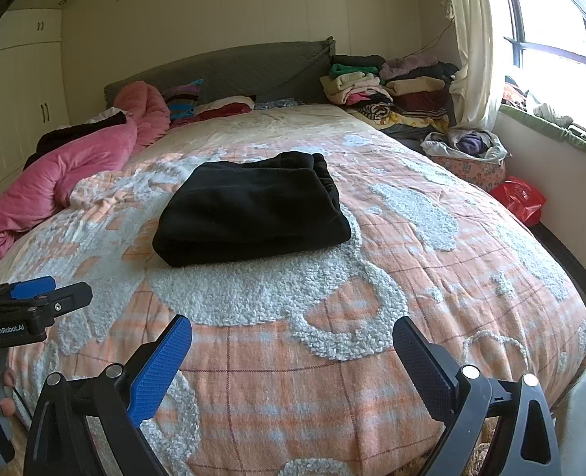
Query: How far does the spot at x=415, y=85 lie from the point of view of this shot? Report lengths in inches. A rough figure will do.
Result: I'd estimate 54 in.
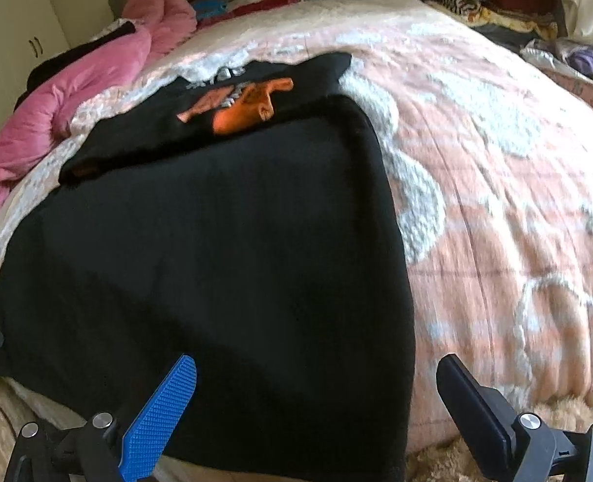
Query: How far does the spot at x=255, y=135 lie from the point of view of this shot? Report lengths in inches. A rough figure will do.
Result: I'd estimate 9 in.
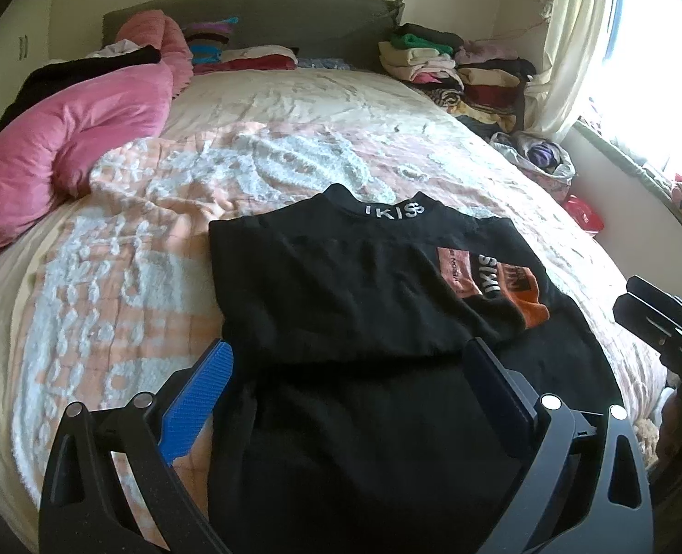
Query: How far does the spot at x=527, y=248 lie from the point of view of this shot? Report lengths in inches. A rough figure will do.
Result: I'd estimate 13 in.
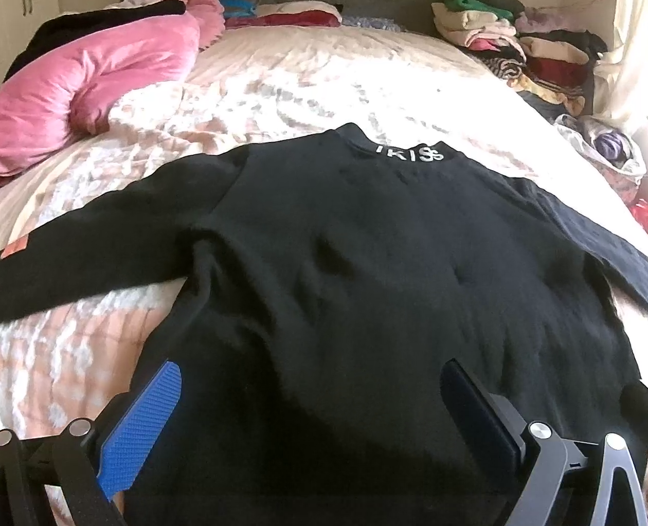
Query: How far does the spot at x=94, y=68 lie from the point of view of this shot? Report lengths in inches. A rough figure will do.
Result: I'd estimate 16 in.
